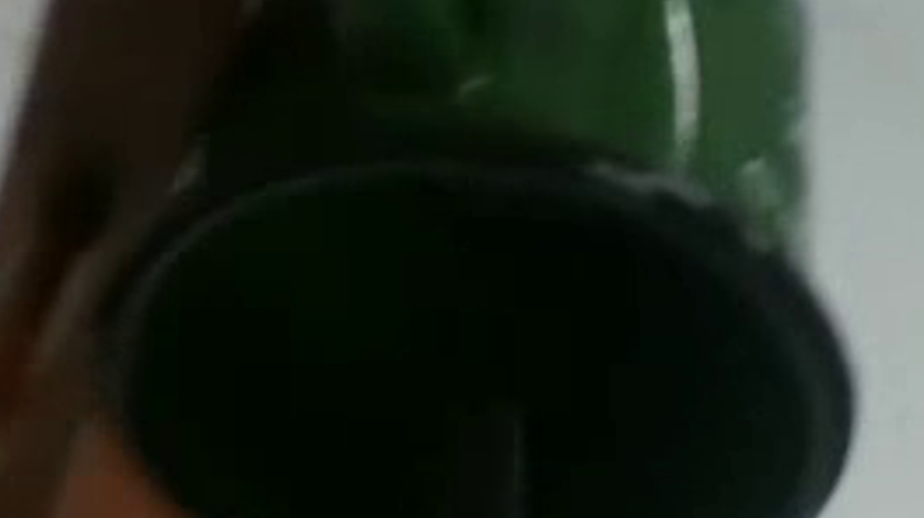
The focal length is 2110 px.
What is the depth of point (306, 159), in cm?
23.1
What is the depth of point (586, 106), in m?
0.229
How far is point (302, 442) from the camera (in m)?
0.286
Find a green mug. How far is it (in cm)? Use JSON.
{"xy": [505, 173], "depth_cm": 22.6}
